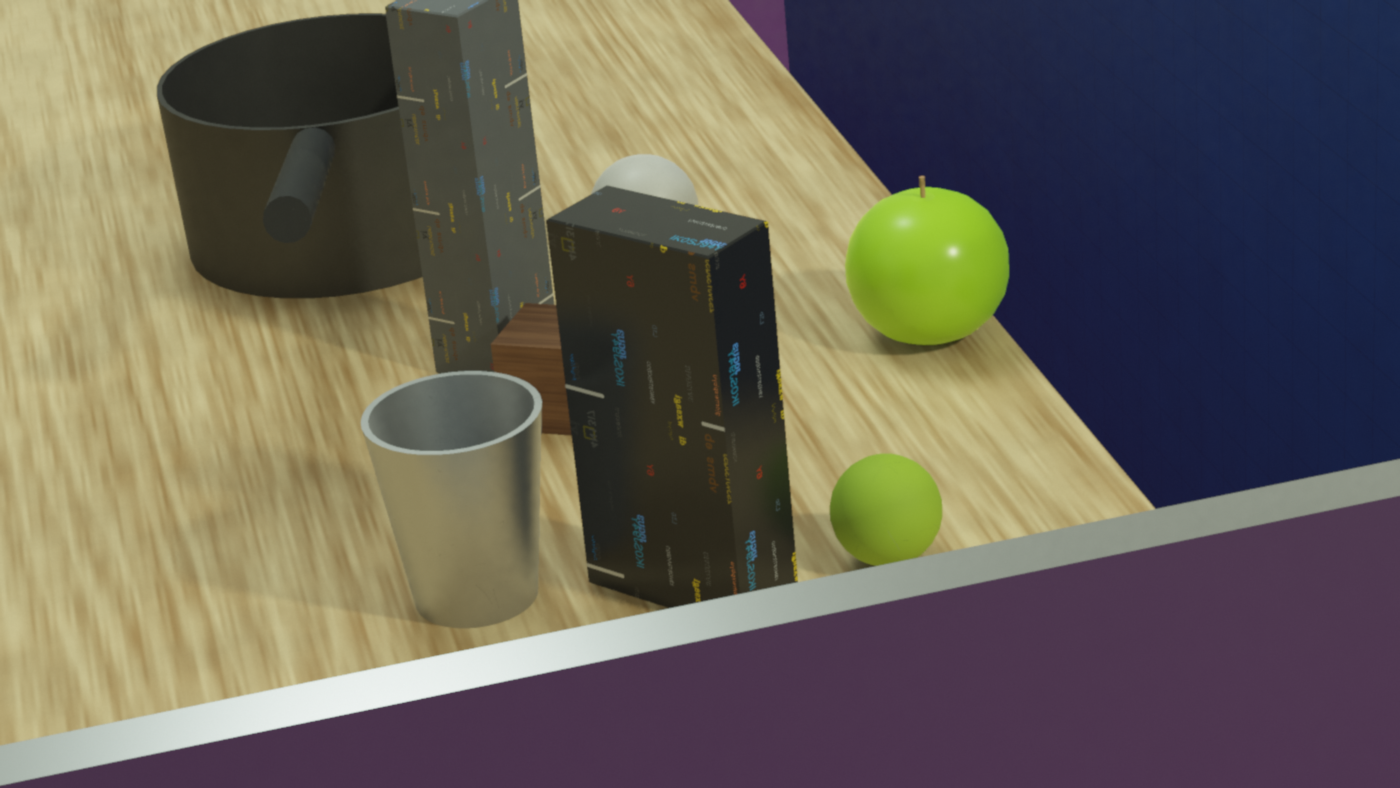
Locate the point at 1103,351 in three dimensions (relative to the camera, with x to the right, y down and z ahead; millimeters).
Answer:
(310, -33, 2338)

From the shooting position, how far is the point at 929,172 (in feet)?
8.934

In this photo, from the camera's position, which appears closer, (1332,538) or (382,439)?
(1332,538)

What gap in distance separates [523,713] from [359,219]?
75.1 cm

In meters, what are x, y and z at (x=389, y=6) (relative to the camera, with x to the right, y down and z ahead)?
(-0.142, -0.178, 1.393)

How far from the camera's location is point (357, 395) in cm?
146.4

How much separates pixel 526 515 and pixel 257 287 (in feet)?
1.251

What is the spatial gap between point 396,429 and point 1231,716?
474 millimetres

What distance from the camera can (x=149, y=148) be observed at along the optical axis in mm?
1783

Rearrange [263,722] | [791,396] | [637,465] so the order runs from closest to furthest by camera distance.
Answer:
[263,722] → [637,465] → [791,396]

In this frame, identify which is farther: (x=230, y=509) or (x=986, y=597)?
(x=230, y=509)

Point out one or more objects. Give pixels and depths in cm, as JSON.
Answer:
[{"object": "cup", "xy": [463, 493], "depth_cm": 122.1}]

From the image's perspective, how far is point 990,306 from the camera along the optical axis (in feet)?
4.711

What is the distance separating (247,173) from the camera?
1.543 metres

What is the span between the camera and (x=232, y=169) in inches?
60.87

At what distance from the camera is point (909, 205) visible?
4.699 feet

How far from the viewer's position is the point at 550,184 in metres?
1.681

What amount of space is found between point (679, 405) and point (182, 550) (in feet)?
0.874
